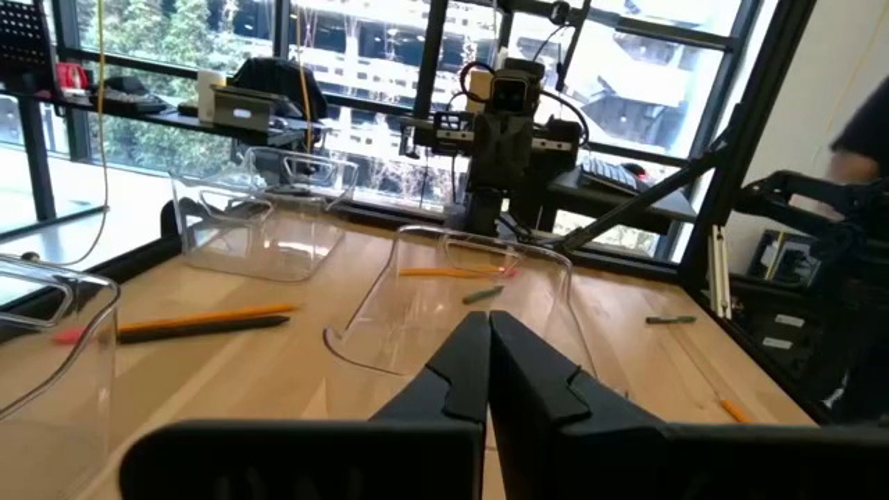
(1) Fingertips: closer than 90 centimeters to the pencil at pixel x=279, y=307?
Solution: yep
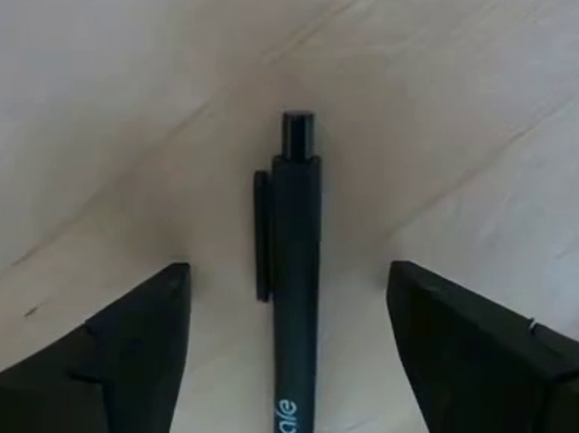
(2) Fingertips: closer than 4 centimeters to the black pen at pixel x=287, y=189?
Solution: yep
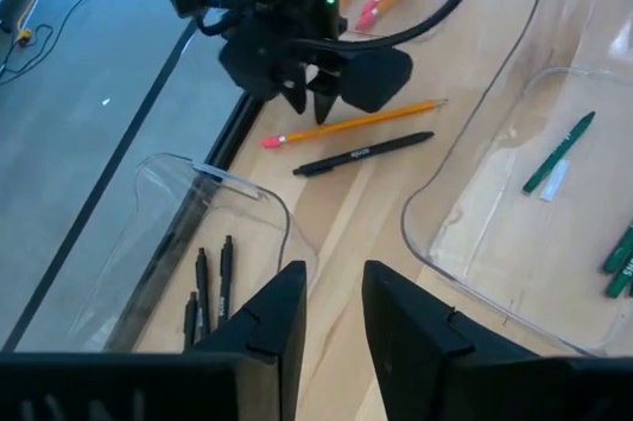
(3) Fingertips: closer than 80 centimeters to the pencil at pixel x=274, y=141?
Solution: yep
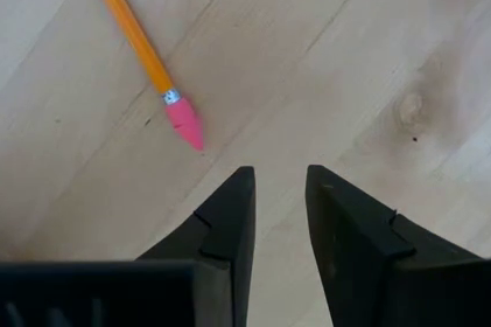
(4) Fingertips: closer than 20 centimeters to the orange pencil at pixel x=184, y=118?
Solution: yep
